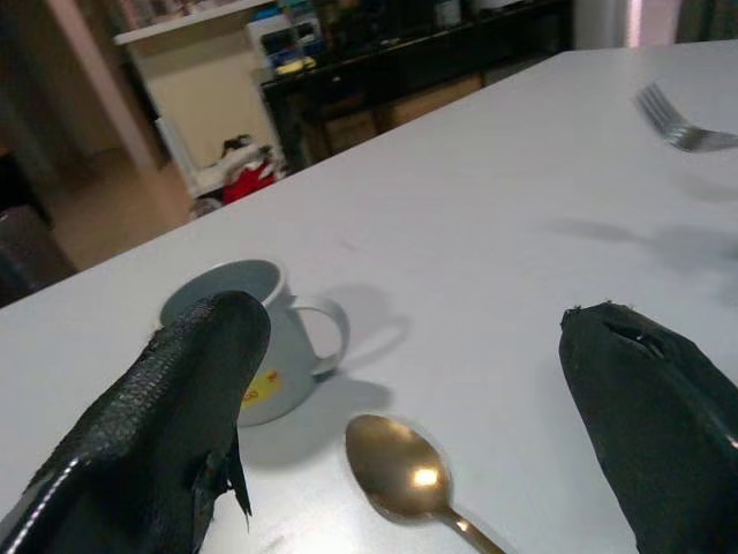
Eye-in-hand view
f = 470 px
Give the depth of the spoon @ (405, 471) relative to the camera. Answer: 22.4 centimeters
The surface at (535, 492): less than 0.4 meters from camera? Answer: Yes
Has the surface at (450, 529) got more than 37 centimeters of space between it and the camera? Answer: No
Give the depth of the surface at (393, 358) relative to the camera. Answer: 31.5 centimeters
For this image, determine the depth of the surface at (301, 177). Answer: 70.0 centimeters
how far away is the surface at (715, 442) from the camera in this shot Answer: 6.4 centimeters
